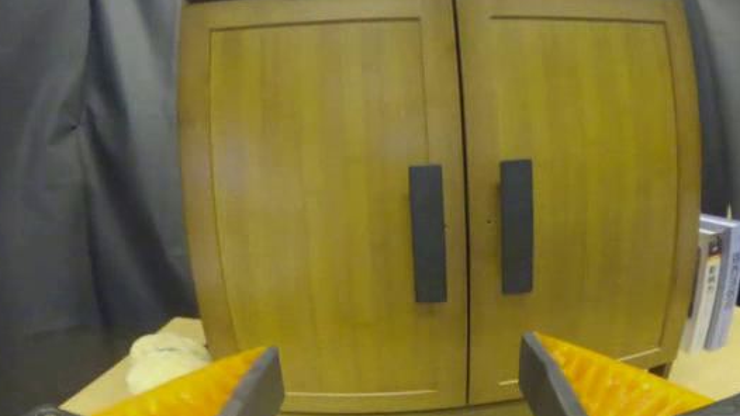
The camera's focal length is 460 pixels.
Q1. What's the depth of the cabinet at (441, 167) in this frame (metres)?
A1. ~0.375 metres.

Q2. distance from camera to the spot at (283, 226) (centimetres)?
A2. ~39.9 centimetres.

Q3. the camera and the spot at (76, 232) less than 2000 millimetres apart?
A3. Yes.

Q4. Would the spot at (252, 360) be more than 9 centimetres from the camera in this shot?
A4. Yes.

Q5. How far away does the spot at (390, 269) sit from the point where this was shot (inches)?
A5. ~16.1 inches.

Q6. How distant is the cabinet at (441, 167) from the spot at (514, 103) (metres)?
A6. ~0.093 metres.

